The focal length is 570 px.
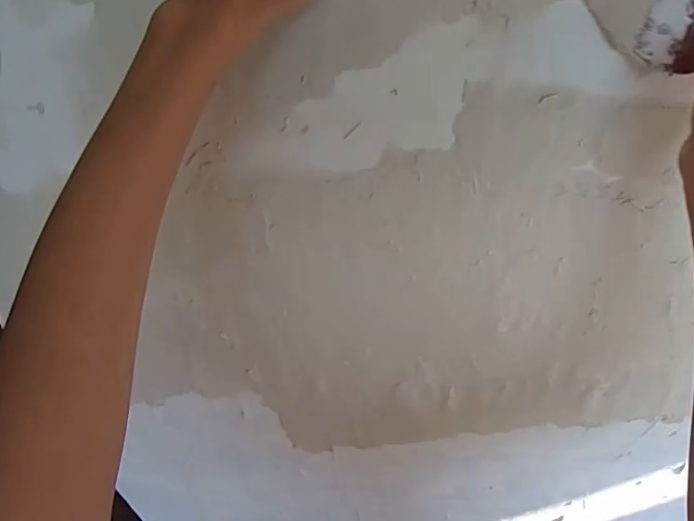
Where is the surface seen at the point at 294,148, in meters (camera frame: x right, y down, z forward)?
(-0.035, -0.069, 0.355)

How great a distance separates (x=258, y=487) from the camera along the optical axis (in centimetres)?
64.6

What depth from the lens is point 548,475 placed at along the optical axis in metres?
0.57

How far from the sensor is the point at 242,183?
1.234ft

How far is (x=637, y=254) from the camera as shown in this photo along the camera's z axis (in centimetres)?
36.5

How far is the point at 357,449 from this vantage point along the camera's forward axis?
56.6 centimetres

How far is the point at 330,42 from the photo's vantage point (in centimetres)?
30.9

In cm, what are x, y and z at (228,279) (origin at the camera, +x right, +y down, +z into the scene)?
(-9.2, 1.3, 43.1)

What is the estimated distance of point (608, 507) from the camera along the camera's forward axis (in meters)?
0.61

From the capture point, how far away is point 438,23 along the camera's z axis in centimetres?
29.2

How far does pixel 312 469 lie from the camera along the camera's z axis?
60.2 cm
